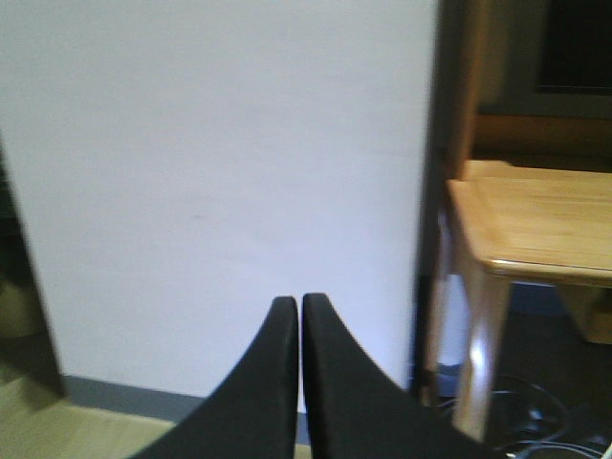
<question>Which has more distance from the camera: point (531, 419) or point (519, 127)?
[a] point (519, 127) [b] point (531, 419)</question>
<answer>b</answer>
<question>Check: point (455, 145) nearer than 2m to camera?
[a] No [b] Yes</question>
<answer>b</answer>
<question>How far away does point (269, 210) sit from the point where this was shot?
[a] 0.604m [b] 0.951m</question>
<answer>b</answer>
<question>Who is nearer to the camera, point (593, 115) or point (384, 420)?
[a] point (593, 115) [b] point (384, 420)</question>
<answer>b</answer>
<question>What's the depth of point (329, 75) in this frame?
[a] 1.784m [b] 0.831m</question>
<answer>b</answer>
